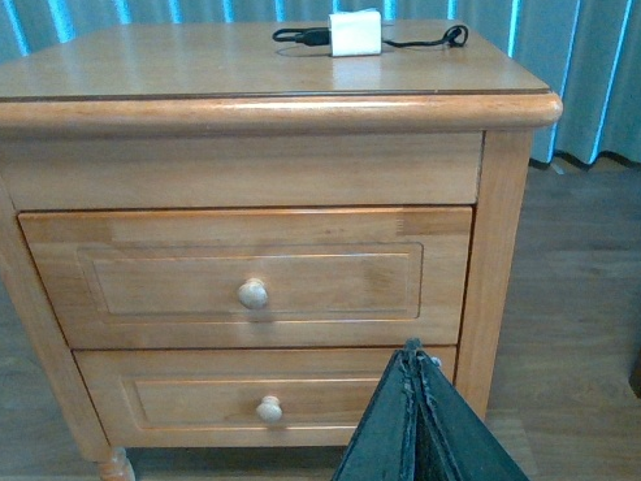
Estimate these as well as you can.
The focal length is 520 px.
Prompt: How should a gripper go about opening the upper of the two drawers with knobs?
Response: Grip its round knob and pull straight out.

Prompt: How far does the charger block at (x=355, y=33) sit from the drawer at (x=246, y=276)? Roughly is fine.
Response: 253mm

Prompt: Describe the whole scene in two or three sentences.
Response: A light brown wooden cabinet with round knobs on its drawers stands on a wood-look floor in front of a blue-green curtain. On top of it sits a white block with a black cable. A dark, pointed gripper reaches in from the bottom of the view.

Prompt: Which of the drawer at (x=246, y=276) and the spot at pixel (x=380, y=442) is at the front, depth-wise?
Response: The spot at pixel (x=380, y=442)

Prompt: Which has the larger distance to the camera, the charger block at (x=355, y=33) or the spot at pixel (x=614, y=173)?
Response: The spot at pixel (x=614, y=173)

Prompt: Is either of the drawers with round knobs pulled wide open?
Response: No, both of them look closed.

